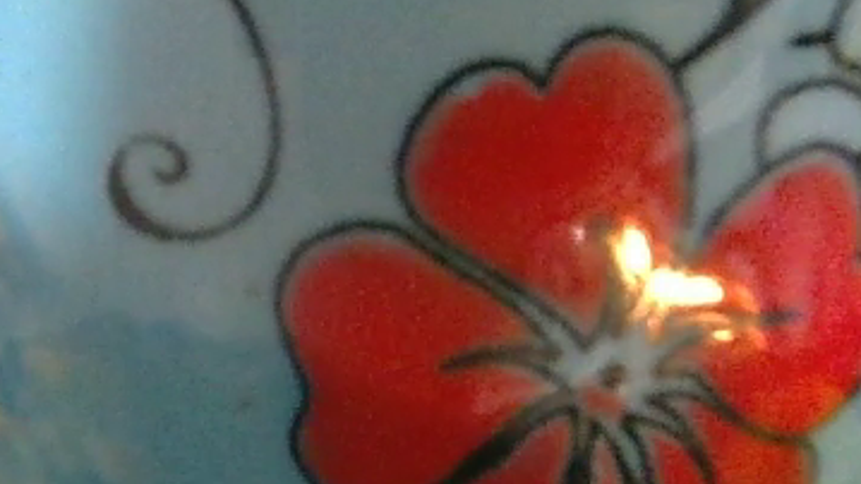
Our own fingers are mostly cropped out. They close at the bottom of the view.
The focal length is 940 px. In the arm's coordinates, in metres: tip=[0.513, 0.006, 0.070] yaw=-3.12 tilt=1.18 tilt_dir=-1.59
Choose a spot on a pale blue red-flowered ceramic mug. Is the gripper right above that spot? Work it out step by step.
Pale blue red-flowered ceramic mug: at (324, 142)
Spot straight below the gripper: (324, 470)
Error right in the picture ≈ -0.005 m
Error up in the picture ≈ -0.004 m
Picture right, in the arm's axes = (cos(yaw), sin(yaw)) = (cos(-3.12), sin(-3.12)) = (-1.000, -0.022)
Picture up, in the arm's axes = (-sin(yaw), cos(yaw)) = (0.022, -1.000)
Move = error right * picture right + error up * picture up = -0.005 * (-1.000, -0.022) + (-0.004) * (0.022, -1.000) = (0.005, 0.004) m
New position = tip + move = (0.513, 0.006) + (0.005, 0.004) = (0.518, 0.010) m
Length of the move = sqrt(0.005^2 + 0.004^2) = 0.006 m
Lined up (within 0.02 m)? 0.006 < 0.02, so yes
